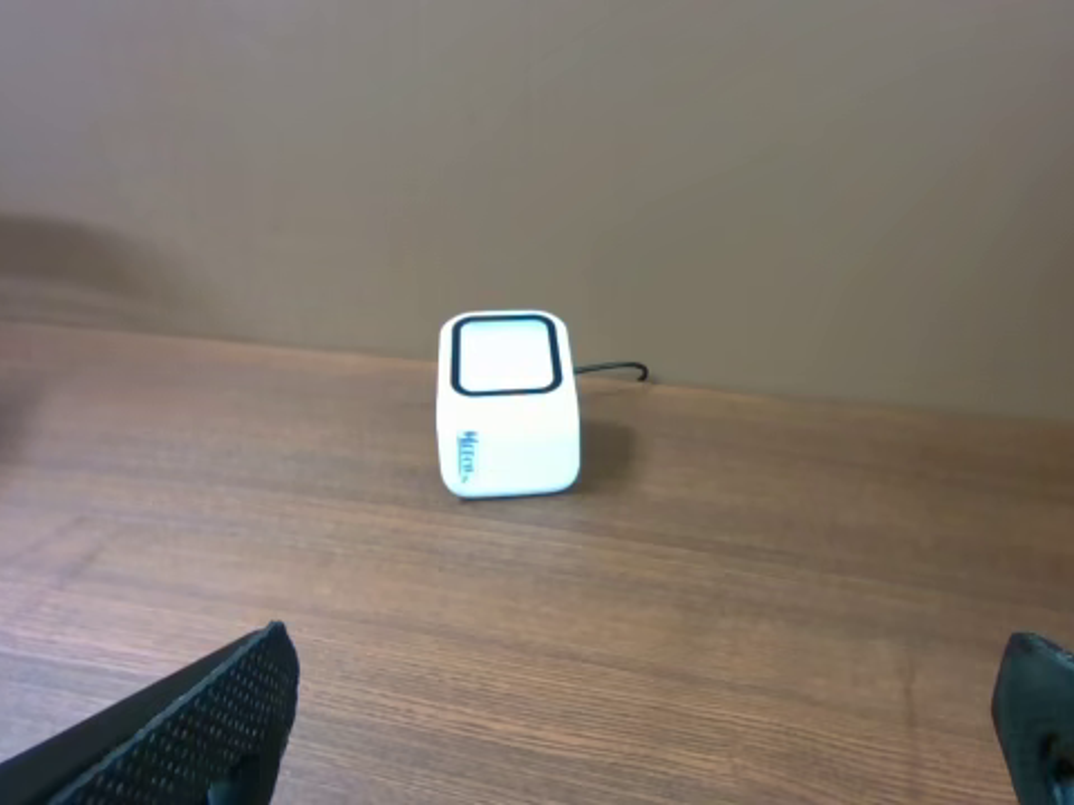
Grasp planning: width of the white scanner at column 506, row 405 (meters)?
About 0.087 meters
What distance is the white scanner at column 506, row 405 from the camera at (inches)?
About 18.0 inches
